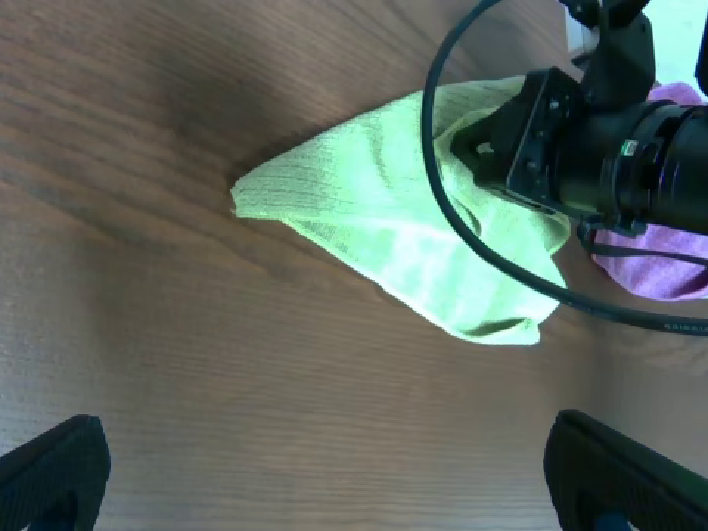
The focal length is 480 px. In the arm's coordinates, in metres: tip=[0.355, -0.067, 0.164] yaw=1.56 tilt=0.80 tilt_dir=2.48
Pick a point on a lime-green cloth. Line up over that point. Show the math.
Lime-green cloth: pixel (341, 189)
Spot straight below the gripper: (131, 377)
Error right in the image ≈ 0.116 m
Error up in the image ≈ 0.114 m
Image right, in the arm's axes = (cos(yaw), sin(yaw)) = (cos(1.56), sin(1.56)) = (0.011, 1.000)
Image up, in the arm's axes = (-sin(yaw), cos(yaw)) = (-1.000, 0.011)
Move = error right × image right + error up × image up = 0.116 × (0.011, 1.000) + 0.114 × (-1.000, 0.011) = (-0.113, 0.117) m
New position = tip + move = (0.355, -0.067) + (-0.113, 0.117) = (0.242, 0.050) m
Distance to move = √((-0.113)² + 0.117²) = 0.163 m
Already lined up (within 0.02 m)? 0.163 ≥ 0.02, so no
